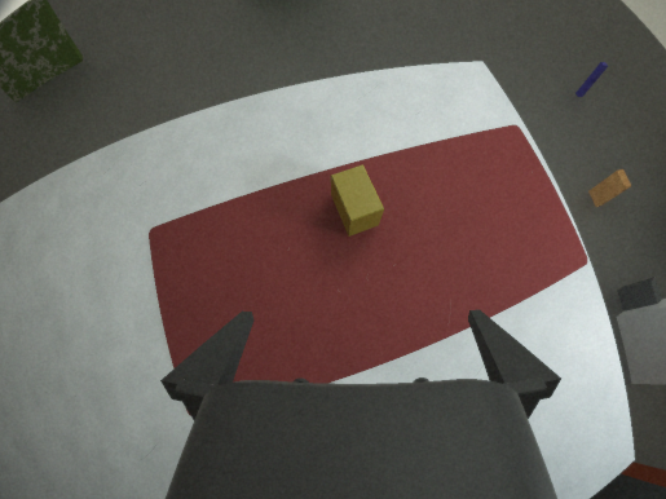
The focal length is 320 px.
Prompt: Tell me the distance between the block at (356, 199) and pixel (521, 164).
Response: That's roughly 24.0 cm.

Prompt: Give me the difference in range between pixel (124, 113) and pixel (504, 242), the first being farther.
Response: Pixel (124, 113) is 104.0 cm farther back.

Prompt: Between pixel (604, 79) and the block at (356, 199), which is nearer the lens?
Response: The block at (356, 199) sits closer.

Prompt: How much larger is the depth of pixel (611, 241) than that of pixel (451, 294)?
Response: It's 83.5 cm farther away.

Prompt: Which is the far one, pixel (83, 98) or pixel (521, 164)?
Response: Pixel (83, 98).

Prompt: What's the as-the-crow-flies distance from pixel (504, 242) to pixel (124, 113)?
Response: Roughly 181.7 cm in a straight line.

